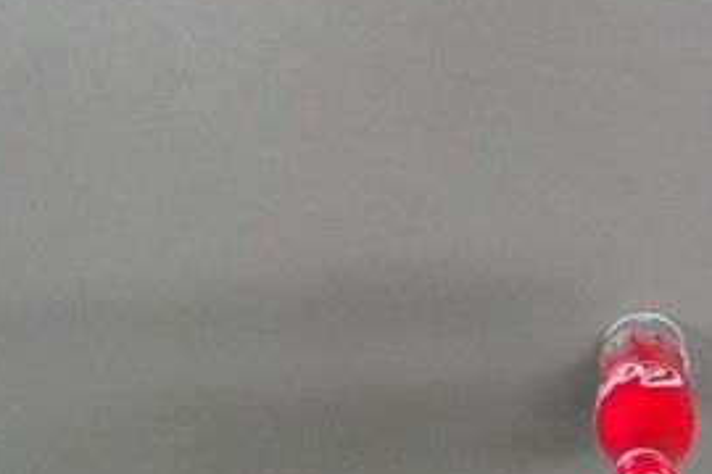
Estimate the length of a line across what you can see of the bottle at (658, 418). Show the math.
Physical span ≈ 5.2 cm
Endpoints: (597, 418), (694, 418)
Apparent span = 694 - 597 = 97 px
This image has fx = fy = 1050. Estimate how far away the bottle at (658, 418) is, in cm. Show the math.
Distance from the camera = focal length × physical span / apparent span = 1050 × 5.2 / 97 = 56.3 cm
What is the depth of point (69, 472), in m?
0.672
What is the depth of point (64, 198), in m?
0.630
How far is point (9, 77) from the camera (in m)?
0.618
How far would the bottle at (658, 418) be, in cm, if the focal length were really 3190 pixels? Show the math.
Distance from the camera = focal length × physical span / apparent span = 3190 × 5.2 / 97 = 171.0 cm
